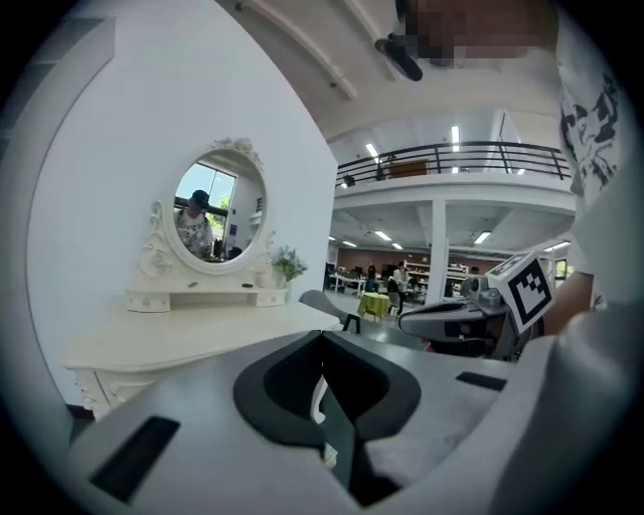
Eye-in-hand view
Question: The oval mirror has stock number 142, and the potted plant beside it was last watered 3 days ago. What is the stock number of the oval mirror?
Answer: 142

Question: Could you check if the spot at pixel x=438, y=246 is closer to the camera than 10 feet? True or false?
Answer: True.

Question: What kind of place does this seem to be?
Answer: A large indoor space with an upper balcony

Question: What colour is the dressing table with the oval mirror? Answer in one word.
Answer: White

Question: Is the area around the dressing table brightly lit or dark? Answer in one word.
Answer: Bright

